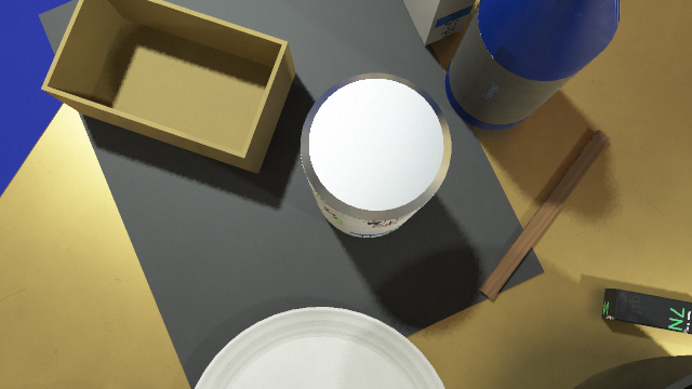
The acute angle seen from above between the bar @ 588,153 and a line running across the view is 52°.
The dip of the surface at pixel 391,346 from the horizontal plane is 28°.
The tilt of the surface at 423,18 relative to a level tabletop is 90°.
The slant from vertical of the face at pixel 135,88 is 90°.
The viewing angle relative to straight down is 8°.
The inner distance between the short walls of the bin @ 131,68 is 11.6 cm.
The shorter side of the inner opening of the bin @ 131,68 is 6.6 cm.
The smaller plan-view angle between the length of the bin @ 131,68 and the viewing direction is 70°.
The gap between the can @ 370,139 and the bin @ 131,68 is 3.5 cm.
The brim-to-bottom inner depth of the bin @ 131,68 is 4.9 cm.
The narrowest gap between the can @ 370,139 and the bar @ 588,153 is 6.1 cm.
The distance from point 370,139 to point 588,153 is 18.6 cm.
